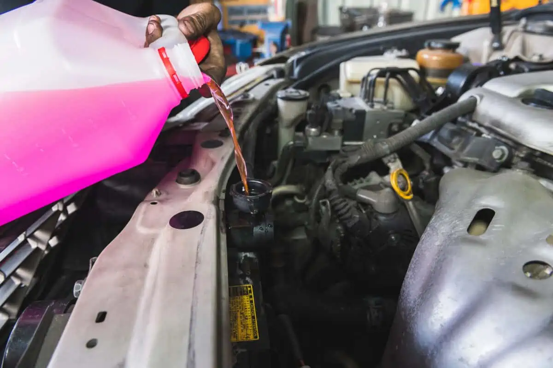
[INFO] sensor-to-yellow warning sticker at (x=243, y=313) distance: 0.54 metres.
